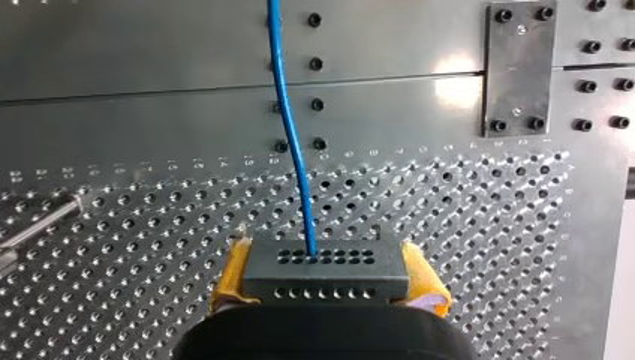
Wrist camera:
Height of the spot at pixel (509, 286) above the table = 0 mm
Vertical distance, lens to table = 353 mm
